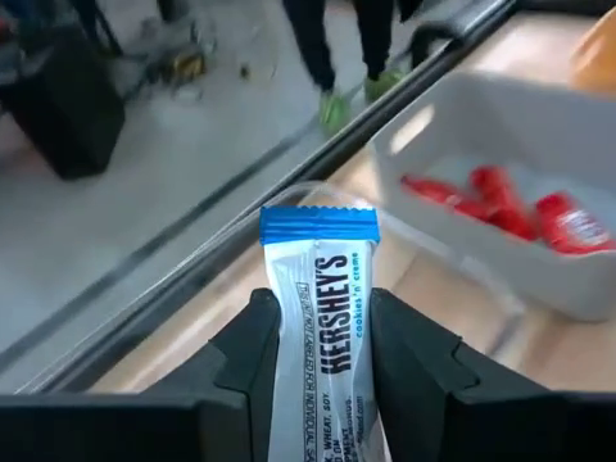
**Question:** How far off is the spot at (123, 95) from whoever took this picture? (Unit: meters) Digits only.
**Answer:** 2.755

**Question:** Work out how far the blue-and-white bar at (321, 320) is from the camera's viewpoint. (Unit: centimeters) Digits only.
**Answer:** 9.3

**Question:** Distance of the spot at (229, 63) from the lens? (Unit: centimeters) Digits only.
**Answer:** 277.4

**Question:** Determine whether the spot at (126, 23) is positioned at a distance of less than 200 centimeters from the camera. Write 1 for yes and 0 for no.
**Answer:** 0

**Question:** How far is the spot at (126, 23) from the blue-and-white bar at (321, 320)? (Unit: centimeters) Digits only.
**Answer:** 424.6

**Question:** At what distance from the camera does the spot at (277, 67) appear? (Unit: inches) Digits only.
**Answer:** 101.6

